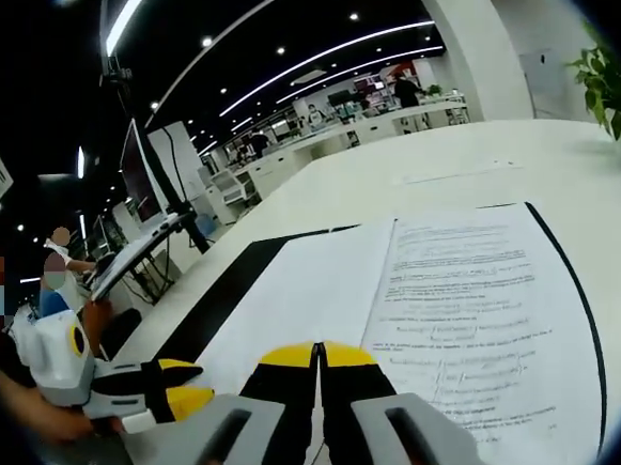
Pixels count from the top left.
Is it the spot at pixel 390,307 or the spot at pixel 192,185 that's closer to the camera?
the spot at pixel 390,307

Is it the spot at pixel 250,311 or the spot at pixel 461,401 that's closer to the camera?
the spot at pixel 461,401

Is it the spot at pixel 166,99 or the spot at pixel 388,234 that's closer to the camera?
the spot at pixel 388,234

What's the depth of the spot at pixel 180,367 in this frame (centimetres)?
about 17.4 cm

